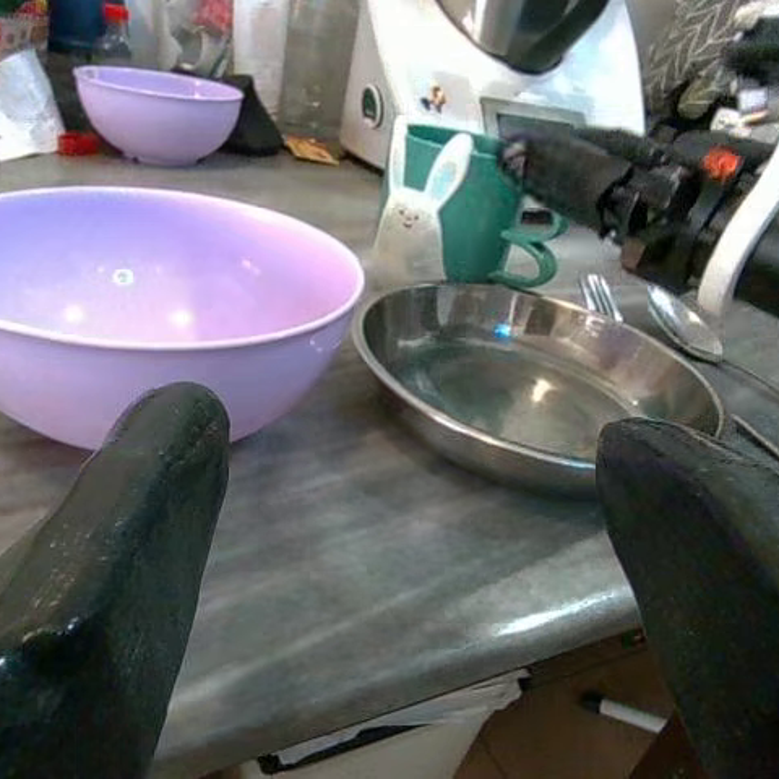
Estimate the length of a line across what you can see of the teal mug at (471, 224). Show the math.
Physical size ≈ 7.2 cm
Opposite edges: (463, 281), (486, 136)
Size in the image = √((486 - 463)² + (281 - 136)²) = 147 px
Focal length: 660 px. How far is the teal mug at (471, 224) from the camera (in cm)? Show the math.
Distance = focal length × physical size / size in the image = 660 × 7.2 / 147 = 32.3 cm
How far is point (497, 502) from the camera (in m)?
0.240
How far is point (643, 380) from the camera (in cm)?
30.6
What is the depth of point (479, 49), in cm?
60.5
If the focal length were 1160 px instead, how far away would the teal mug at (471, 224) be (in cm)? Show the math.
Distance = focal length × physical size / size in the image = 1160 × 7.2 / 147 = 56.8 cm
